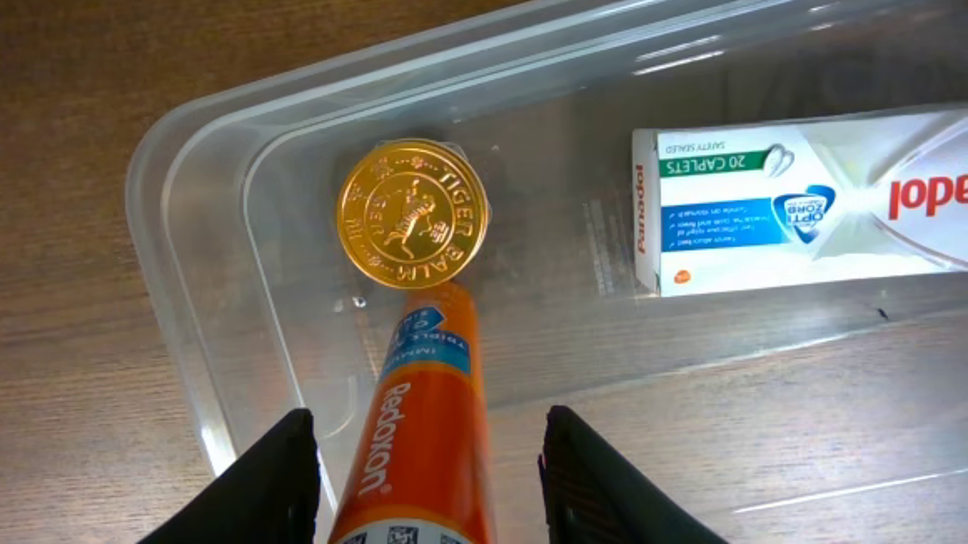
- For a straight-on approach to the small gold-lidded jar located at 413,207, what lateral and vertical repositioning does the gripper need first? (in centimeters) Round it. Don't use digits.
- one centimetre to the left; two centimetres up
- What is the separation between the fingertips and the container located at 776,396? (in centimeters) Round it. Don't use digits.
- seventeen centimetres
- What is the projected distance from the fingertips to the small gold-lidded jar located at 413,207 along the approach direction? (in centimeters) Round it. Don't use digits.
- six centimetres
